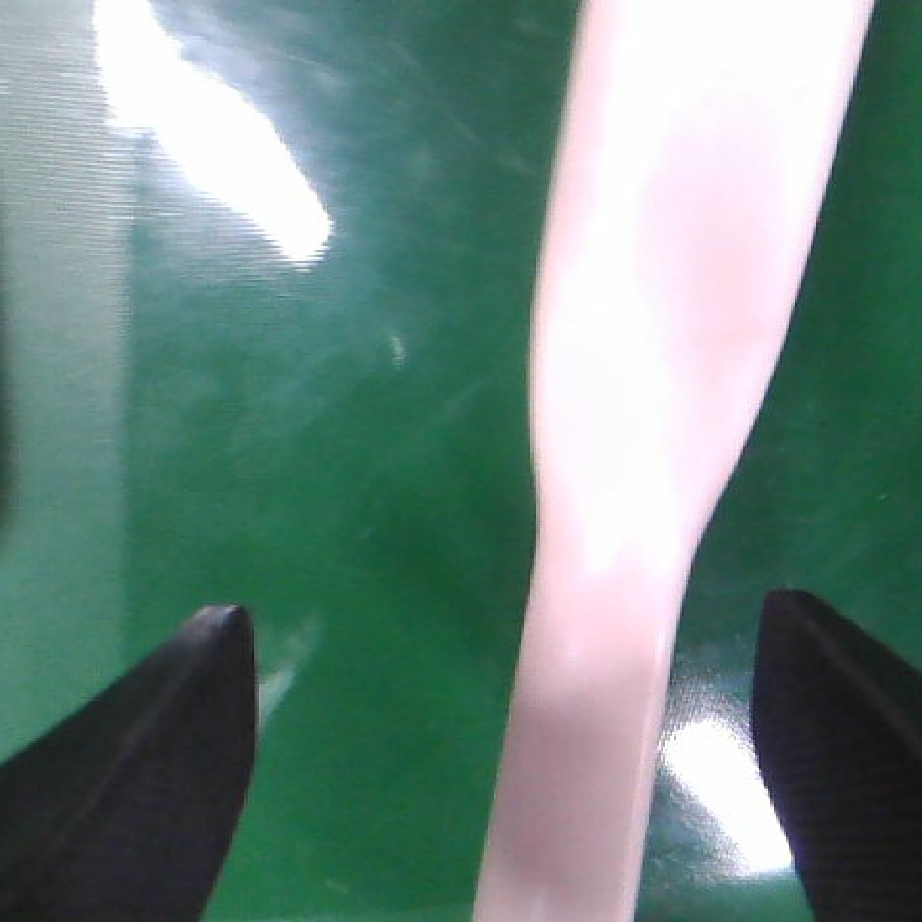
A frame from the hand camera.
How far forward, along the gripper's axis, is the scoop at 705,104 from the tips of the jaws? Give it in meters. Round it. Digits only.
0.04
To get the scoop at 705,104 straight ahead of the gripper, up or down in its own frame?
up
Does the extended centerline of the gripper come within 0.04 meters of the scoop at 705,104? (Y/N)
N
